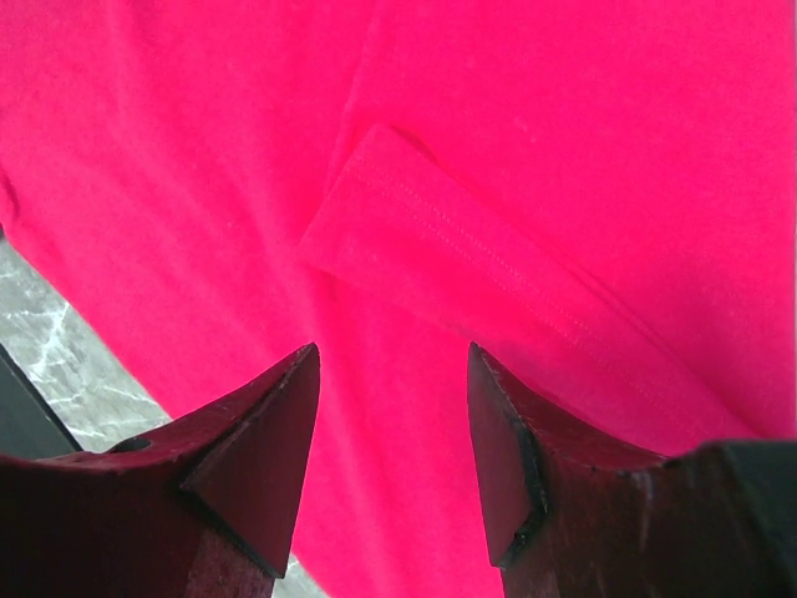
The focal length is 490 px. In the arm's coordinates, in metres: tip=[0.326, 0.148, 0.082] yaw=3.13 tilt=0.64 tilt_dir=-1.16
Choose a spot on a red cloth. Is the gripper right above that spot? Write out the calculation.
Red cloth: pixel (386, 181)
Going straight down, the gripper lands at: (443, 295)
Gap right in the picture ≈ -0.024 m
Gap up in the picture ≈ 0.048 m
Picture right, in the arm's axes = (cos(yaw), sin(yaw)) = (cos(3.13), sin(3.13)) = (-1.000, 0.012)
Picture up, in the arm's axes = (-sin(yaw), cos(yaw)) = (-0.012, -1.000)
Move = gap right × picture right + gap up × picture up = -0.024 × (-1.000, 0.012) + 0.048 × (-0.012, -1.000) = (0.023, -0.048) m
Target = tip + move = (0.326, 0.148) + (0.023, -0.048) = (0.349, 0.100) m
Length of the move = √(0.023² + (-0.048)²) = 0.053 m
Lined up (within 0.02 m)? 0.053 ≥ 0.02, so no
